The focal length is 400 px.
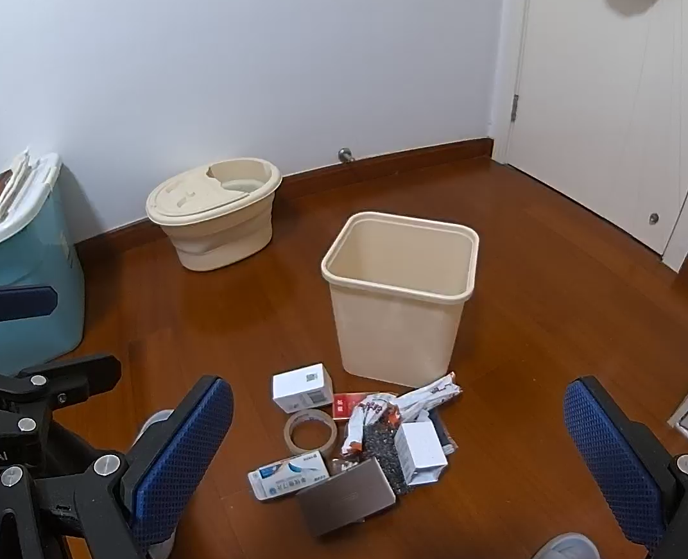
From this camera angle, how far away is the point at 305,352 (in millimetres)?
817

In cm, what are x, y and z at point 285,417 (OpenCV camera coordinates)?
(-11.3, 25.4, 69.6)

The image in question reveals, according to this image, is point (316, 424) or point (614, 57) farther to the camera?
point (614, 57)

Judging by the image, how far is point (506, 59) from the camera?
4.300ft

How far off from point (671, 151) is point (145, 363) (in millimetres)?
1557

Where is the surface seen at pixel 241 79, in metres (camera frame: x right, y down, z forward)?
(-0.320, -0.584, 1.037)

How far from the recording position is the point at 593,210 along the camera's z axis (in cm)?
122.7

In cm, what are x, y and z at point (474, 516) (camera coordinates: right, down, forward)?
(19.4, 38.2, 52.2)

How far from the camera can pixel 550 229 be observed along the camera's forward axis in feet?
3.756

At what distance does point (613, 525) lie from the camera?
45.3 centimetres

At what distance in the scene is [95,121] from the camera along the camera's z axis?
2.947 ft

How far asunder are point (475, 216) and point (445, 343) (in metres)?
0.714

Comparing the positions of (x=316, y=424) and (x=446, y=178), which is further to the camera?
(x=446, y=178)

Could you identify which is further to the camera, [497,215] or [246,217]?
[497,215]

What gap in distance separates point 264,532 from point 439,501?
0.939 ft

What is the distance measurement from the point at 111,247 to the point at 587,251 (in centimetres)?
150.3

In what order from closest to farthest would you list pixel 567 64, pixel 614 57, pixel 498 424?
pixel 498 424, pixel 614 57, pixel 567 64

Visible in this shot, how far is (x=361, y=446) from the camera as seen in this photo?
1.950 ft

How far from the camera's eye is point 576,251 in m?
1.047

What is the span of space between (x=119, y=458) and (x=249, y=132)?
120.3 cm

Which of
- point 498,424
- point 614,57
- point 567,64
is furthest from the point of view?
point 567,64

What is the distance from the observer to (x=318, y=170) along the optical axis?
132.7 centimetres

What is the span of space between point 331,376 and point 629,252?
1021 mm
